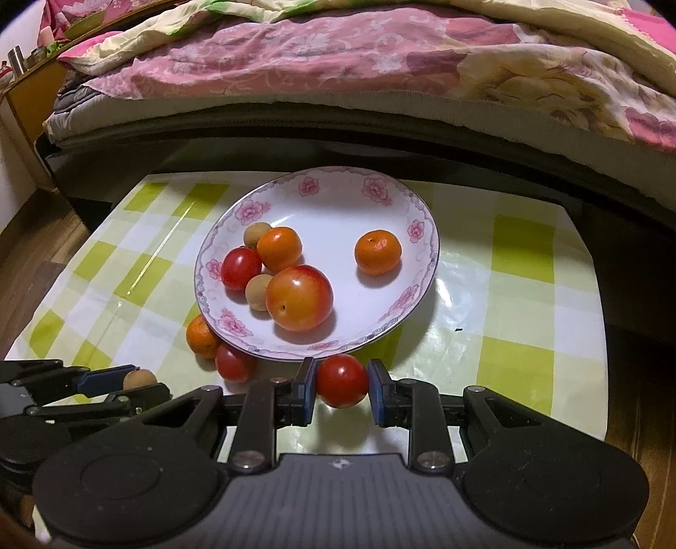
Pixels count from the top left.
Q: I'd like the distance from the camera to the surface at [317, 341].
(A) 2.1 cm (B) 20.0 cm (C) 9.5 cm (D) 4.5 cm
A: (B) 20.0 cm
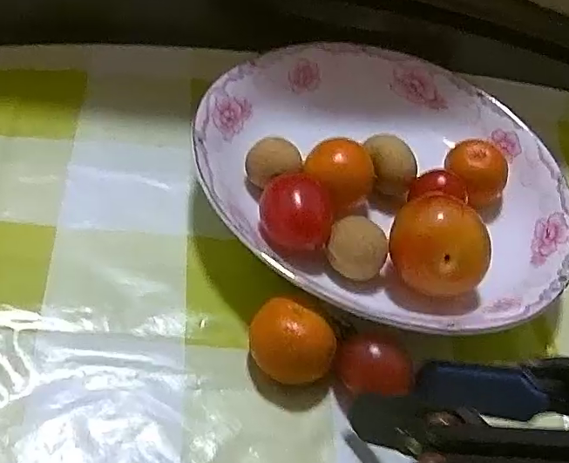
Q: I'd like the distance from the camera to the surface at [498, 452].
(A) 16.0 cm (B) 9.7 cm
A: (A) 16.0 cm
